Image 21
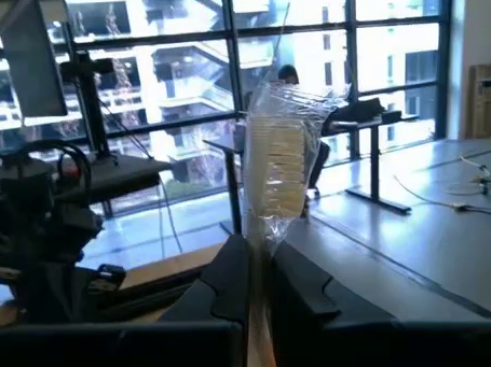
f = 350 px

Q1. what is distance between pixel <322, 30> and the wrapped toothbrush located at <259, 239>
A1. 4.46 metres

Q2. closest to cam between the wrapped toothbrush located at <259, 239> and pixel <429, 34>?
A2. the wrapped toothbrush located at <259, 239>

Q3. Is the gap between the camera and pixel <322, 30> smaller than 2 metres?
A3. no

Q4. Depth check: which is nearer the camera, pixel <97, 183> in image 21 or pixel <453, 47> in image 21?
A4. pixel <97, 183> in image 21

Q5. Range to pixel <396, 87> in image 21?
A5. 4.74 metres

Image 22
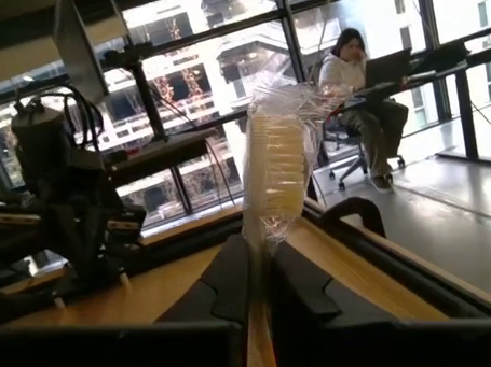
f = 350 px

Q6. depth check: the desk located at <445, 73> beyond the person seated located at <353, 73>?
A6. no

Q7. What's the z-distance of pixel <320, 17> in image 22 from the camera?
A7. 3.62 metres

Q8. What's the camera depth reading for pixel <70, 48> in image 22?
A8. 1.08 metres

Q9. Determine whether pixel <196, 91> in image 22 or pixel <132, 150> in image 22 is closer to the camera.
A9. pixel <132, 150> in image 22

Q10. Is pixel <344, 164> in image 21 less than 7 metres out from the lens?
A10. yes

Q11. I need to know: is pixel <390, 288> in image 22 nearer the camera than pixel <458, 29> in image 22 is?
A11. yes

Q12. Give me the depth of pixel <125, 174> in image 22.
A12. 0.95 metres

